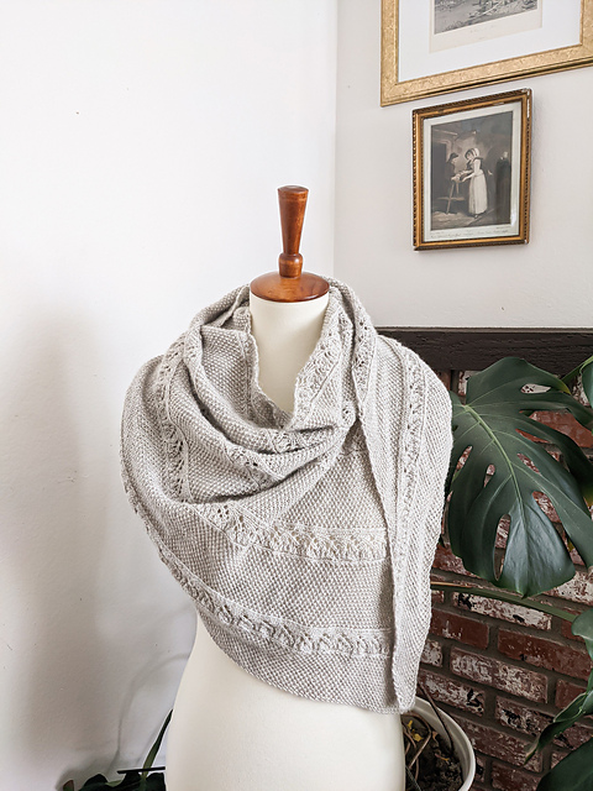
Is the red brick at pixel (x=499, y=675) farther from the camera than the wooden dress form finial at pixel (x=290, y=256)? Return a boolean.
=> true
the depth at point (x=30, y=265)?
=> approx. 1.2 m
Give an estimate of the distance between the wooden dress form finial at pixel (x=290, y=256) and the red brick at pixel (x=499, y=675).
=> approx. 1.0 m
